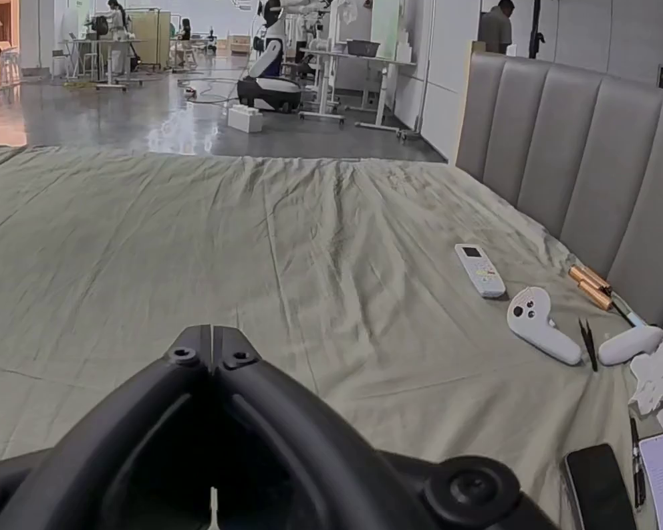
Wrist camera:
<question>Tell me the distance from the viewpoint to pixel (x=120, y=72). Give it in m.</question>
<answer>4.94 m</answer>
<question>I'd like the distance from the camera to pixel (x=210, y=63). Give it in m.</question>
<answer>5.68 m</answer>
<question>Could you work out the distance between pixel (x=436, y=105) and pixel (x=373, y=106)? Give it in m.</question>
<answer>1.85 m</answer>
<question>What's the depth of pixel (x=317, y=320) in this frame? Give it in m.</question>
<answer>0.48 m</answer>
<question>What's the z-distance of pixel (x=373, y=106) from the camera? Give it in m.</question>
<answer>4.71 m</answer>
